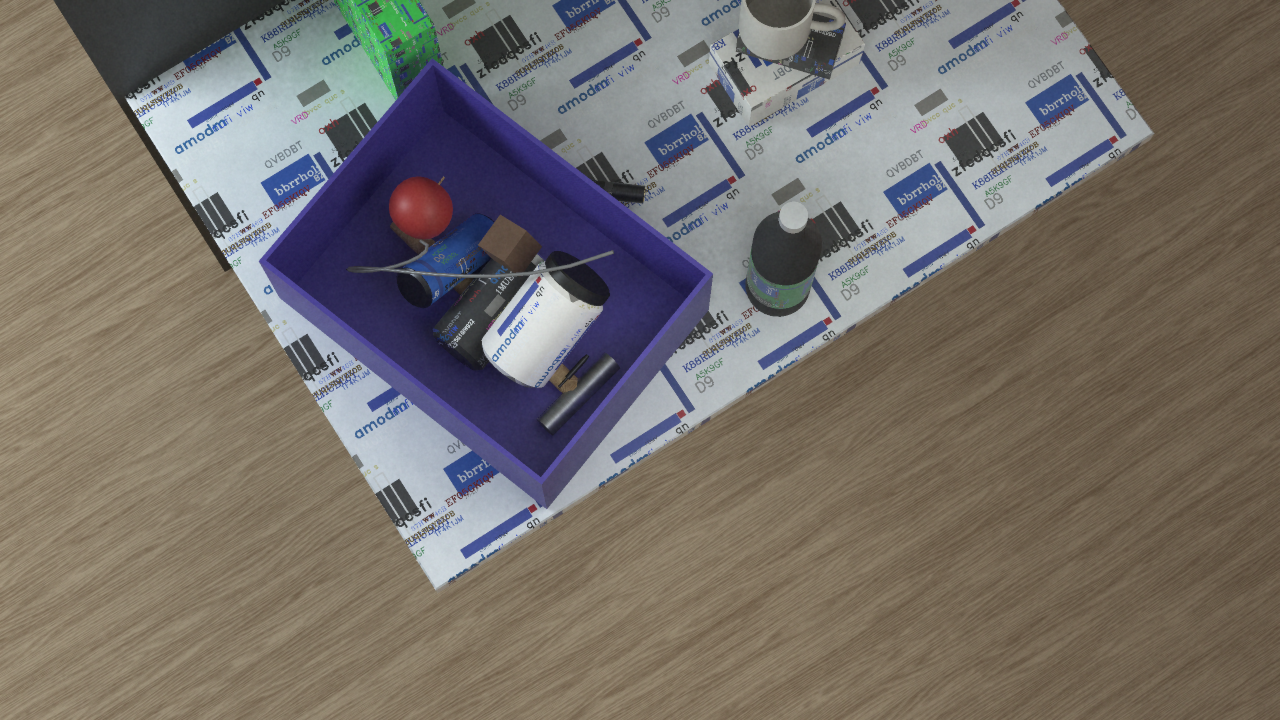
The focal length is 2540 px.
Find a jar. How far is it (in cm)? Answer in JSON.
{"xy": [545, 321], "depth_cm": 279.4}
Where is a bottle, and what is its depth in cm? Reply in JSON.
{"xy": [783, 261], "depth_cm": 275.1}
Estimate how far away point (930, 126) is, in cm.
300.5
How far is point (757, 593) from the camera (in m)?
3.705
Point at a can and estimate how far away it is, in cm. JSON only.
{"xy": [446, 259], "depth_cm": 287.6}
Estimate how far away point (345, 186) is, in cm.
286.5
